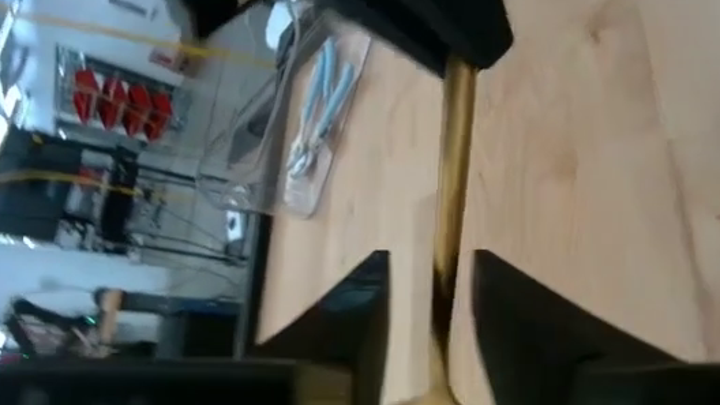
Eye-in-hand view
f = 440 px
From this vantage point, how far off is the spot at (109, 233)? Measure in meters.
2.77 m
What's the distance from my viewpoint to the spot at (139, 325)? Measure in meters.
3.07 m
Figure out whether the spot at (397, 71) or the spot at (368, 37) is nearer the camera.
the spot at (397, 71)
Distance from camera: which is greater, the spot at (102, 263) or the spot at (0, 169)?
the spot at (102, 263)
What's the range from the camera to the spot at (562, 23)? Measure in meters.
0.27 m
